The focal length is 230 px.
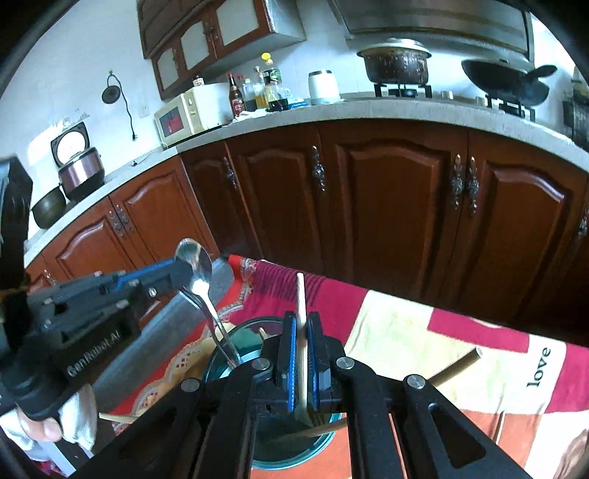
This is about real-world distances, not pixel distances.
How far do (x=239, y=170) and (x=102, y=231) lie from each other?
0.68 m

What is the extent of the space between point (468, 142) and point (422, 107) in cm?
13.3

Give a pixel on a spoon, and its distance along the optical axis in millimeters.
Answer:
(194,262), 155 millimeters

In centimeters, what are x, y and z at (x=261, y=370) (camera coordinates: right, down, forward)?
(-1.3, 4.0, 7.5)

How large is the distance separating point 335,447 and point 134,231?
111.4cm

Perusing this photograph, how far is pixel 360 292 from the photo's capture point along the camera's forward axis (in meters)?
0.30

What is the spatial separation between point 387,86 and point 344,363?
86.3 centimetres

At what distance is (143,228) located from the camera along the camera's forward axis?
90.5 centimetres

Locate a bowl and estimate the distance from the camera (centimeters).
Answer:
(254, 331), 18.6 centimeters

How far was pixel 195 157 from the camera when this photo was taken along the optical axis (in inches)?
35.67

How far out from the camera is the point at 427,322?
0.794 feet

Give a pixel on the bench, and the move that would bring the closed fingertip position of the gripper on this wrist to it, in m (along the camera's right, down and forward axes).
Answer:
[423, 331], offset (0.156, 0.050, 0.112)

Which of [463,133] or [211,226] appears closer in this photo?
[463,133]

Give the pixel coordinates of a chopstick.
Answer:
(302,306)

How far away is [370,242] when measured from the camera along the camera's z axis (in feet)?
2.33

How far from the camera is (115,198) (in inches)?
29.35

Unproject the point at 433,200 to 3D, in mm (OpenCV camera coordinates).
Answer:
(359, -159, 503)

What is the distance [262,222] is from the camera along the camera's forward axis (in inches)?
37.21

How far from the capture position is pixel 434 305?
702mm

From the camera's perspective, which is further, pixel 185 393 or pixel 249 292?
pixel 249 292

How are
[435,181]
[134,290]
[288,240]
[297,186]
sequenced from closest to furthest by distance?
[134,290] < [435,181] < [297,186] < [288,240]
